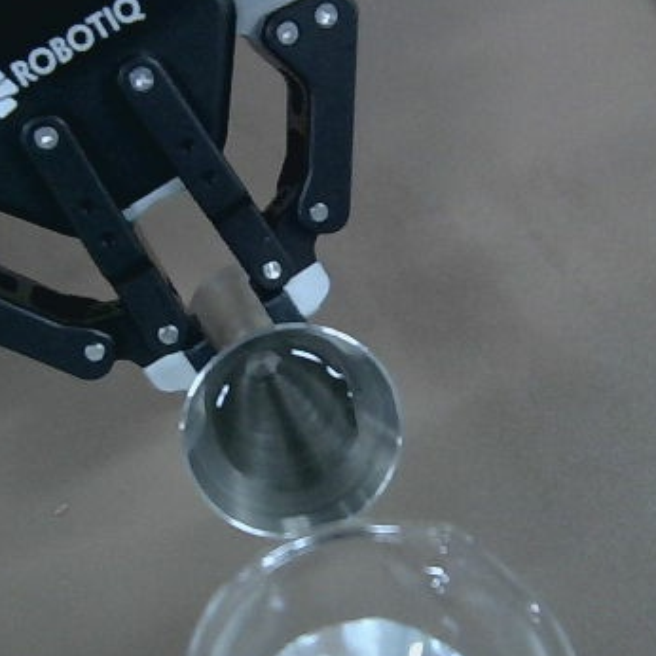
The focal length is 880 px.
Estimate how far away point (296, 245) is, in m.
0.23
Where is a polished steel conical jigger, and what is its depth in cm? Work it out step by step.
Position in the image: (291, 425)
Endpoints: (200, 377), (386, 486)
Size in the image = sqrt((386 - 200)**2 + (486 - 377)**2) = 216 px
Actual size ~ 4.7 cm
Depth = focal length * actual size / size in the image = 880 * 4.7 / 216 = 19.1 cm
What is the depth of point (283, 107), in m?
0.37
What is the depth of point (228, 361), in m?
0.19
